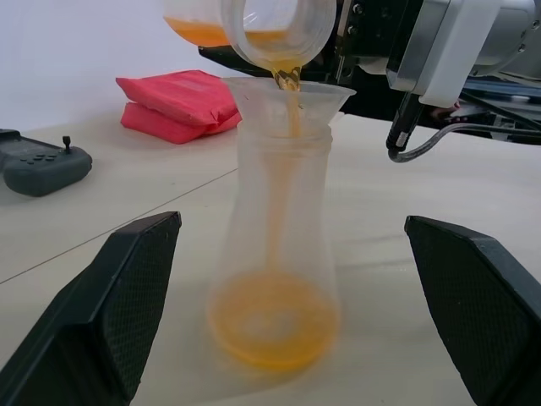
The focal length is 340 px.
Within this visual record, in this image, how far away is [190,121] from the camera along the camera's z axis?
1.840ft

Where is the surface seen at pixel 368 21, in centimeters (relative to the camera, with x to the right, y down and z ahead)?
(4.1, -7.5, 13.7)

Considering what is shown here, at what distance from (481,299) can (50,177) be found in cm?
42.6

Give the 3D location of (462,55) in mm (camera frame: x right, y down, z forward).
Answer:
(72, -55, 123)

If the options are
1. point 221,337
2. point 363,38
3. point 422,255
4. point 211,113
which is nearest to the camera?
point 422,255

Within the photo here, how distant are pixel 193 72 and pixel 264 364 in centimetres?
63.6

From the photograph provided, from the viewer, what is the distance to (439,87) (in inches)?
5.15

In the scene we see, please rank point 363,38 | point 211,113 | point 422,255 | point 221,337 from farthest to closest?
point 211,113 → point 221,337 → point 363,38 → point 422,255

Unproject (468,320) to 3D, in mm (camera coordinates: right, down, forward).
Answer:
(43, 25, 71)

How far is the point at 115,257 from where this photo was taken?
67 millimetres

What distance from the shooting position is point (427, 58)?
5.13 inches

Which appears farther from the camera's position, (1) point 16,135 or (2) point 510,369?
(1) point 16,135

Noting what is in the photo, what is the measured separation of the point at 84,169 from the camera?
402 mm

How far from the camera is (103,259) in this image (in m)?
0.067

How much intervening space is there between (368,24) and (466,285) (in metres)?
0.113

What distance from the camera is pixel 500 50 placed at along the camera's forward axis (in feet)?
0.554

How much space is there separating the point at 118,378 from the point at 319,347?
0.169m

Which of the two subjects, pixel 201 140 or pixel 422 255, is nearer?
pixel 422 255

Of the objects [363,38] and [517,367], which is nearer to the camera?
[517,367]

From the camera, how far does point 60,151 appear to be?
0.403 metres

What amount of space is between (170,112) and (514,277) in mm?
590

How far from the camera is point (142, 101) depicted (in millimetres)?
607

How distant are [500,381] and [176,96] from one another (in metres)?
0.602
